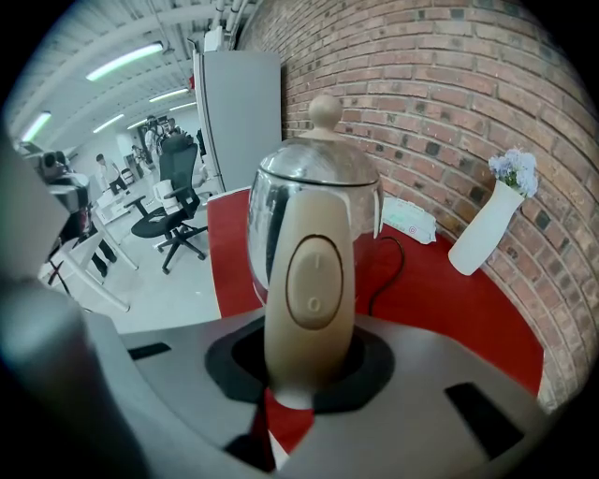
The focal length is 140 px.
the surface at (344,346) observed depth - 57 millimeters.
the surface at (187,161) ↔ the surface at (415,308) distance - 1734 millimeters.
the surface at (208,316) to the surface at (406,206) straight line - 1229 millimeters.
